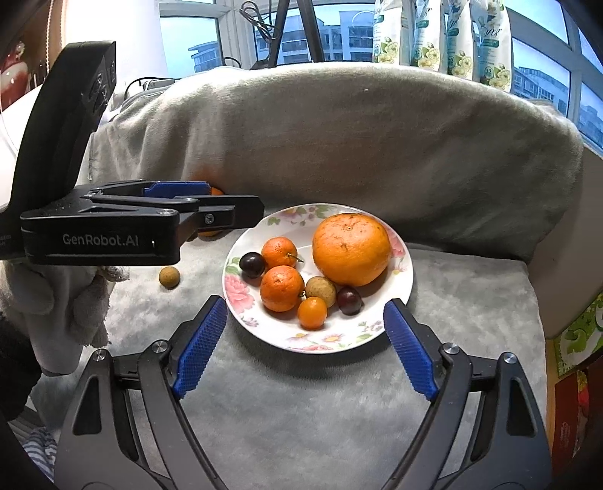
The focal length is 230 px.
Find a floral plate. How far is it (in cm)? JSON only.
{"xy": [400, 287], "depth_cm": 18.7}
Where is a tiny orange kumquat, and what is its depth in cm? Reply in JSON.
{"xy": [312, 312], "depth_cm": 17.4}
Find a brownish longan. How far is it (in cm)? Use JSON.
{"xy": [320, 290], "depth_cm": 19.2}
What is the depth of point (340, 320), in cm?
18.7
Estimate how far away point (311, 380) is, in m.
0.157
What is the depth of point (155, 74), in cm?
44.5
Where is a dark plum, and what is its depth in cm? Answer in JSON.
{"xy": [251, 265], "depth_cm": 21.0}
